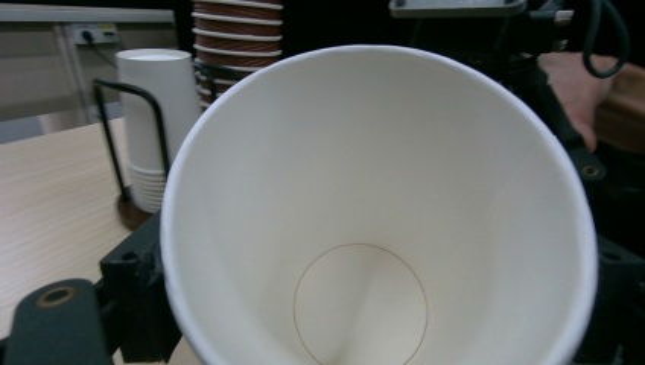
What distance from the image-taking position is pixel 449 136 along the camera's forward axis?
0.280 ft

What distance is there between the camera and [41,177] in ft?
1.173

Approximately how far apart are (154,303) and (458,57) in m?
0.168

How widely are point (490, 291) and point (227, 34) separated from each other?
29.9 cm

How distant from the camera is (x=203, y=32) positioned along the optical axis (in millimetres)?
305

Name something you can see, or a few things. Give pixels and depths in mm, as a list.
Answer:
- cup (365, 213): 126 mm

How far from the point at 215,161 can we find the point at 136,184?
9.85 inches

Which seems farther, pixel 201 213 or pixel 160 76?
pixel 160 76

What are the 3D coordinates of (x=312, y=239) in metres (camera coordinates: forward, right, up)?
(0.130, -0.003, -0.023)

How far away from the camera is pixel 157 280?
0.065m

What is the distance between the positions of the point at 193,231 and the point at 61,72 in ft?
5.407

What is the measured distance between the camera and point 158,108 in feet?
0.771

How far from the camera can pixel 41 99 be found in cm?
127.7

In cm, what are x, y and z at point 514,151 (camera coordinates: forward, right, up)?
(7.1, 4.2, 0.7)

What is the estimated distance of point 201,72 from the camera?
11.94 inches

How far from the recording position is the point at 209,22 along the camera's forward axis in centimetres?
29.9

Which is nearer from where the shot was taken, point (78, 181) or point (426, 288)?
point (426, 288)

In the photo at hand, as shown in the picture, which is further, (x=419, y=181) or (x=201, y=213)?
(x=419, y=181)
